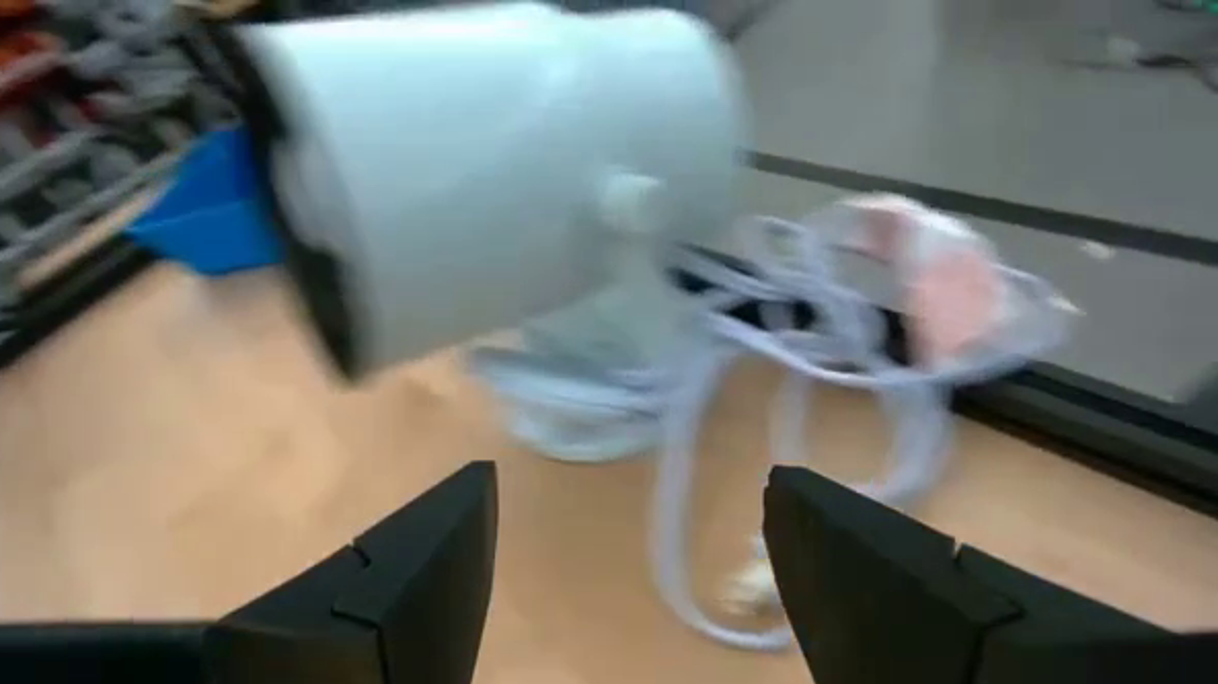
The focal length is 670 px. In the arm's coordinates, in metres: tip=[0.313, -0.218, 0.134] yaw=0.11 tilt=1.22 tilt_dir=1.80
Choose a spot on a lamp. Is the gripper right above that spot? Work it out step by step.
Lamp: pixel (500, 175)
Spot straight below the gripper: below the picture
Offset right in the picture ~ -0.023 m
Offset up in the picture ~ 0.100 m
Picture right, in the arm's axes = (cos(yaw), sin(yaw)) = (cos(0.11), sin(0.11)) = (0.994, 0.110)
Picture up, in the arm's axes = (-sin(yaw), cos(yaw)) = (-0.110, 0.994)
Move = offset right * picture right + offset up * picture up = -0.023 * (0.994, 0.110) + 0.100 * (-0.110, 0.994) = (-0.034, 0.097) m
Target = tip + move = (0.313, -0.218) + (-0.034, 0.097) = (0.279, -0.121) m
Length of the move = sqrt((-0.034)**2 + 0.097**2) = 0.103 m
Lined up (within 0.02 m)? 0.103 >= 0.02, so no
